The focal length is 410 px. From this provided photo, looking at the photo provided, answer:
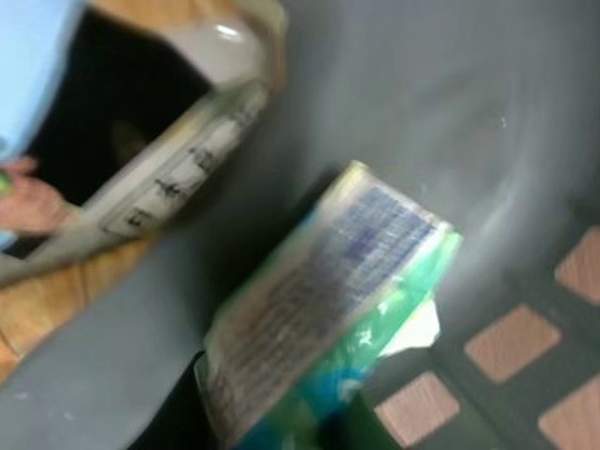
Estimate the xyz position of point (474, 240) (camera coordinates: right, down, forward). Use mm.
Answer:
(47, 4, 113)

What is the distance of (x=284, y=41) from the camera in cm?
7.8

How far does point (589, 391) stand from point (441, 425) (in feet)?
0.10

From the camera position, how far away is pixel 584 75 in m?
0.10

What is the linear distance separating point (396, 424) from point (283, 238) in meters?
0.06

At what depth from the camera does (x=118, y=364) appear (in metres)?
0.10

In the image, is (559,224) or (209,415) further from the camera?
(559,224)

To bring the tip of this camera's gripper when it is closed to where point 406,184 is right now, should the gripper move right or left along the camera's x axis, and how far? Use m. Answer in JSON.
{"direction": "right", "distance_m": 0.034}

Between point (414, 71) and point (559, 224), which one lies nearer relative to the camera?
point (414, 71)

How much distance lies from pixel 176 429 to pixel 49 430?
0.06 meters

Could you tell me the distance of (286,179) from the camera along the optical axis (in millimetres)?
90

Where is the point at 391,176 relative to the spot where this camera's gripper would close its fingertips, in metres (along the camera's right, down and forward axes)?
(0.030, -0.045, 0.003)

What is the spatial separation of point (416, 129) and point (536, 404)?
6.7cm

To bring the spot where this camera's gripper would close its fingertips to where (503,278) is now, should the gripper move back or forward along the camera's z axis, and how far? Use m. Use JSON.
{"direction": "forward", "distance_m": 0.018}

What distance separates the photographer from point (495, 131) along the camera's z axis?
0.10m

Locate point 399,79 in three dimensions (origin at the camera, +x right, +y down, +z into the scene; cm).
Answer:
(2.1, -3.1, 8.8)

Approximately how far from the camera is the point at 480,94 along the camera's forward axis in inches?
3.83

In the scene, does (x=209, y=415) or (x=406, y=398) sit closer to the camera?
(x=209, y=415)

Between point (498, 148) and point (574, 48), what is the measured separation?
2.6cm

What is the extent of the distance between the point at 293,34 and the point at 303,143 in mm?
21

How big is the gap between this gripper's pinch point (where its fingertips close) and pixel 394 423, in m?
0.04

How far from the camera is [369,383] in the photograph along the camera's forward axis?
0.11 metres

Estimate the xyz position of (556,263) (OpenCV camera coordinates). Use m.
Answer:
(0.065, 0.010, 0.109)

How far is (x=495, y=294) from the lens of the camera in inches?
4.39

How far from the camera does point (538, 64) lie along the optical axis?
0.320 ft
